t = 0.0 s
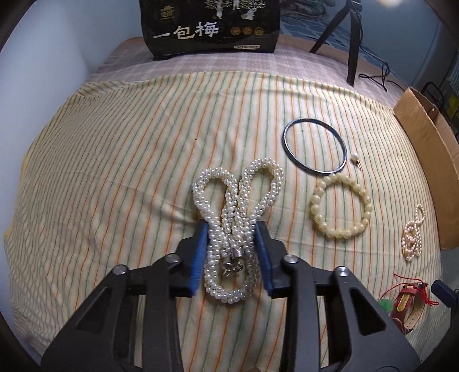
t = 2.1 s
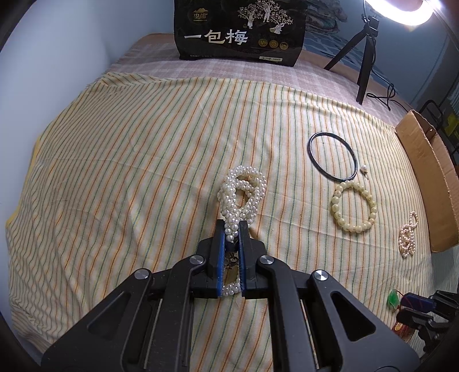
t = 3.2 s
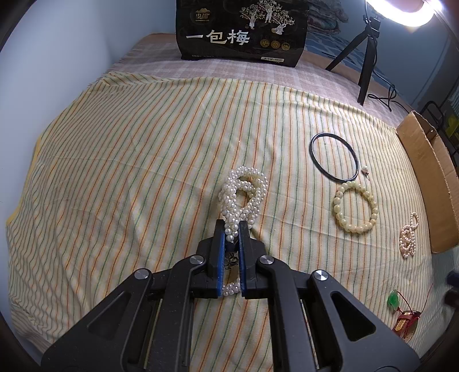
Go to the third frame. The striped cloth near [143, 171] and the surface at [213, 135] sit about 0.08 m from each other.
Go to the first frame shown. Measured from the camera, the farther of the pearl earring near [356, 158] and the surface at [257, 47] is the surface at [257, 47].
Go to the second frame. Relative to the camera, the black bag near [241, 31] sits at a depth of 0.23 m.
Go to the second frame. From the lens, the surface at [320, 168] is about 0.17 m away.
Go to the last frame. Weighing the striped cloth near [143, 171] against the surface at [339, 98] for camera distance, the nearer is the striped cloth near [143, 171].
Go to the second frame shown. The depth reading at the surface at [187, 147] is 0.17 m.
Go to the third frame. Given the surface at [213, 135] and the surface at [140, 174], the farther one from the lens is the surface at [213, 135].
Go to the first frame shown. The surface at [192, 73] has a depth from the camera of 0.20 m.
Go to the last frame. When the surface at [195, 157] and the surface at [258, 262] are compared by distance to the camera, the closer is the surface at [258, 262].
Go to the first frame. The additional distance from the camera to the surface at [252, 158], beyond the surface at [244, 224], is 0.03 m.
